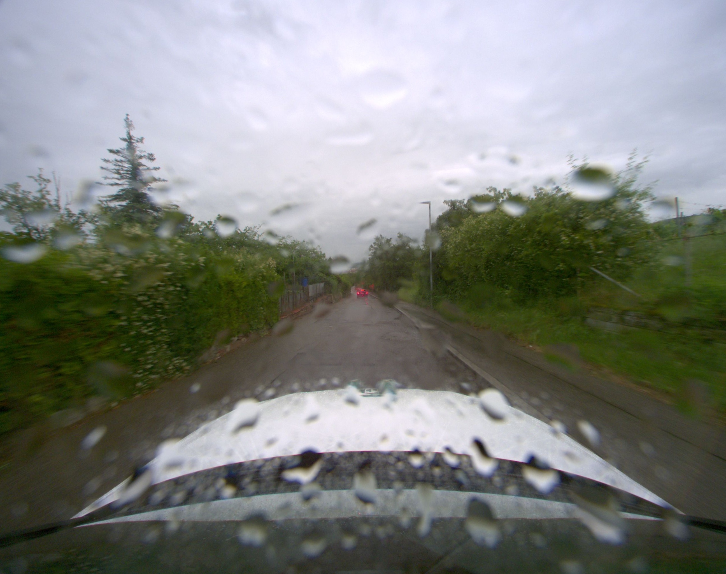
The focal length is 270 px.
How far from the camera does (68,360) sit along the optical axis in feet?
10.4

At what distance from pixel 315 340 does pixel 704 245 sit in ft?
37.1

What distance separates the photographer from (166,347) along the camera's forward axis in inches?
181

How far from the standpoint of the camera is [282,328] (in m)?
10.6

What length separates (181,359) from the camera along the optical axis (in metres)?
4.89

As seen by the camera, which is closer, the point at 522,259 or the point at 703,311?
the point at 703,311

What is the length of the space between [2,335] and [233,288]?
4454mm

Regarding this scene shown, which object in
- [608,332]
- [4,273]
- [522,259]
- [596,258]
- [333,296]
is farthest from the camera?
[333,296]

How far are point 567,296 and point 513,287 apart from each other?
2.03 metres

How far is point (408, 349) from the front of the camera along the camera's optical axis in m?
6.73

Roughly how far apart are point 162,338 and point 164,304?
556 mm

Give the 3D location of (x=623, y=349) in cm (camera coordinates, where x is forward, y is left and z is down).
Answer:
(408, -383, 96)

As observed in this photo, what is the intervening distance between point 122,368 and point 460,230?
1186cm

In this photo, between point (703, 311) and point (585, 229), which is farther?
point (585, 229)

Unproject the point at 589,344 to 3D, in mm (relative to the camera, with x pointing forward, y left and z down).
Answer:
(4674, -3811, 997)

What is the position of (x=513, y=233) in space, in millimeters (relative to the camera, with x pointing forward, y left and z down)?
(7303, -3900, -1364)

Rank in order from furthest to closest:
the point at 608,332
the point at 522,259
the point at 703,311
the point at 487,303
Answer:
the point at 487,303 > the point at 522,259 > the point at 608,332 > the point at 703,311

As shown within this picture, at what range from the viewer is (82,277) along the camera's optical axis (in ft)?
10.7

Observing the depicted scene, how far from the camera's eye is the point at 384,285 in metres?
45.0

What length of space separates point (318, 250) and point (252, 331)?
33101mm

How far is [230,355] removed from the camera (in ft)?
21.2

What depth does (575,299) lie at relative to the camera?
5797 millimetres

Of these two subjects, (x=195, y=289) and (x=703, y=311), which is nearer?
(x=703, y=311)
